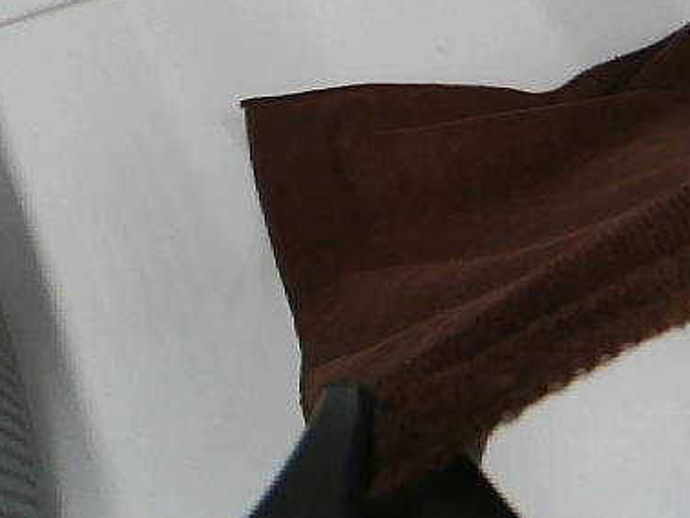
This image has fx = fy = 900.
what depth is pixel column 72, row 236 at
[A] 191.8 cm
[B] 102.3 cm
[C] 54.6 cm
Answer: C
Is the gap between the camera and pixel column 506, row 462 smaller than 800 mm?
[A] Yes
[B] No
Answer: A
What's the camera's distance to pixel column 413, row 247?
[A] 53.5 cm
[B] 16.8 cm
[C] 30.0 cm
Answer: A
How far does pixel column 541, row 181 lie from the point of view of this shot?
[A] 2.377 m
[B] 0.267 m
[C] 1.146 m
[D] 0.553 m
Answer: D
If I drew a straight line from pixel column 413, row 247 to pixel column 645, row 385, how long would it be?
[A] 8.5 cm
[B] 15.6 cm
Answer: B
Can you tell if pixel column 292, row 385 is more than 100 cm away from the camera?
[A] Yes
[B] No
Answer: B
